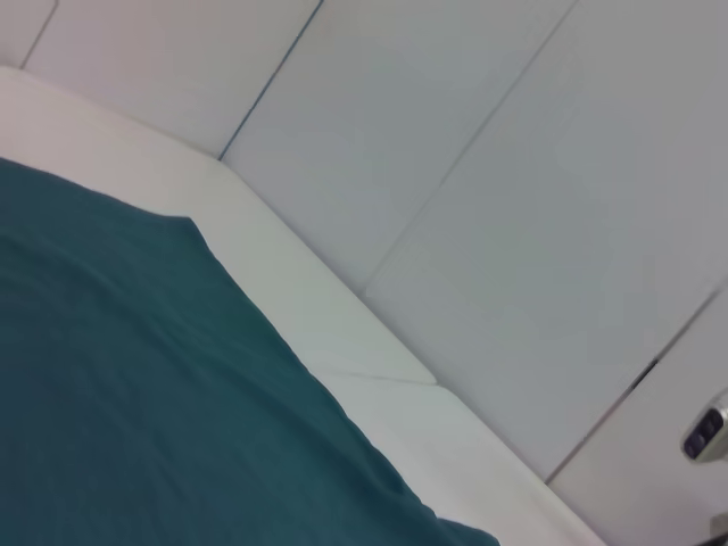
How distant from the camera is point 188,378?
1.686 feet

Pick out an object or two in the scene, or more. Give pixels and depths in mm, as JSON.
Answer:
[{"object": "pale panelled wall", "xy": [512, 205], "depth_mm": 937}]

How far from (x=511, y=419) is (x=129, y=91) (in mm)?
711

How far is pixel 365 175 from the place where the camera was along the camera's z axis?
42.19 inches

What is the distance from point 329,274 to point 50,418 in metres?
0.681

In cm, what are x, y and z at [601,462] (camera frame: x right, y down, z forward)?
(28.9, 21.8, 82.5)

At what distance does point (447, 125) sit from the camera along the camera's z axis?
1.007 metres

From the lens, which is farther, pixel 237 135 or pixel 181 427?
pixel 237 135

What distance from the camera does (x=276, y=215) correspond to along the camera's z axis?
3.777 ft

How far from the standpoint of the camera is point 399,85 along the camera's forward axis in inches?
41.69

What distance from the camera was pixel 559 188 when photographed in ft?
2.972

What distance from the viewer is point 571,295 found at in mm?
874

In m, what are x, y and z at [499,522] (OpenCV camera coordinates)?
(0.136, 0.233, 0.663)

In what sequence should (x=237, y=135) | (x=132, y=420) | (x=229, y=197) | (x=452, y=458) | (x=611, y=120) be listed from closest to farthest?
(x=132, y=420) < (x=452, y=458) < (x=611, y=120) < (x=229, y=197) < (x=237, y=135)

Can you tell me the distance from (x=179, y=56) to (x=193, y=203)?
0.274 metres

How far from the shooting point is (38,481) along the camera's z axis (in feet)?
1.115

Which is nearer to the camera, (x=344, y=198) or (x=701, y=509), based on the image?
(x=701, y=509)

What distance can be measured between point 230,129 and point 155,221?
0.496 meters
